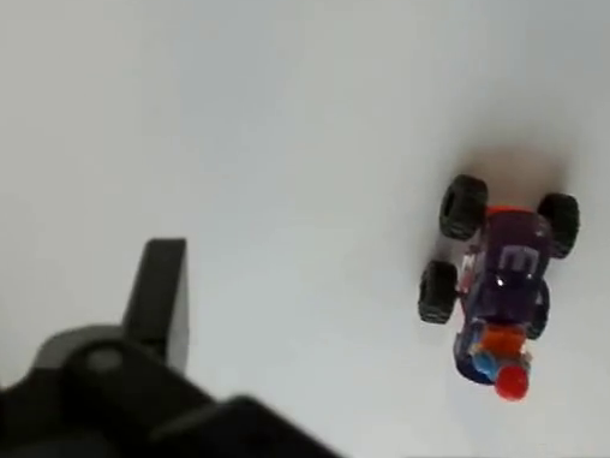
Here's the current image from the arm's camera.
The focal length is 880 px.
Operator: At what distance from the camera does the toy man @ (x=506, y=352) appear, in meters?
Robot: around 0.367 meters
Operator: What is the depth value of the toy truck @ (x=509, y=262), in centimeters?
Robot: around 35.9 centimeters
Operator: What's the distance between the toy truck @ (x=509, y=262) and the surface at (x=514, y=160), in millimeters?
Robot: around 51 millimeters
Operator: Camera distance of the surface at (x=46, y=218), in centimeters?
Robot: around 40.1 centimeters
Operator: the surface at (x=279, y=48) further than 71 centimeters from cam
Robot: no
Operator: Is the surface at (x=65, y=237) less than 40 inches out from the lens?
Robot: yes
